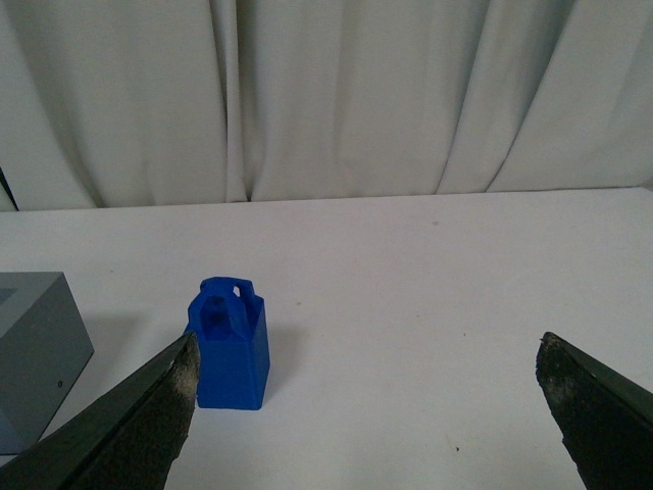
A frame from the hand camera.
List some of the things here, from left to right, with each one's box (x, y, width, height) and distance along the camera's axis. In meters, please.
- white curtain: [0, 0, 653, 210]; 0.495 m
- gray box: [0, 273, 94, 181]; 0.271 m

